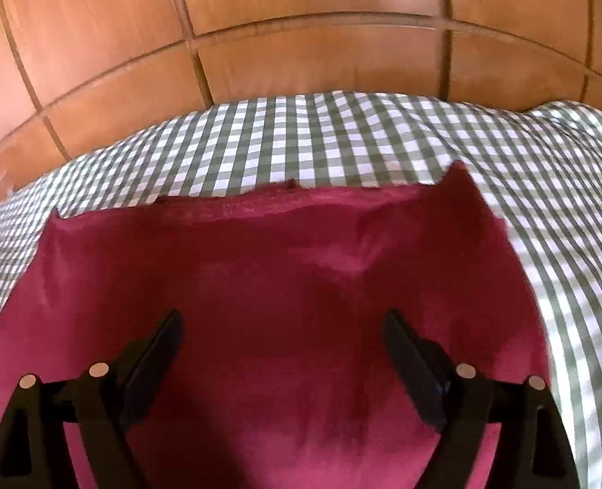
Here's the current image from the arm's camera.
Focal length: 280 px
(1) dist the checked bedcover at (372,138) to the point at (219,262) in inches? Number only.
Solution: 8.9
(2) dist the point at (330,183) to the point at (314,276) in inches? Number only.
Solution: 4.9
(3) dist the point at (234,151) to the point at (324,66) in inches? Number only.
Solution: 8.1
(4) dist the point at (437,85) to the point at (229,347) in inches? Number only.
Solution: 19.2
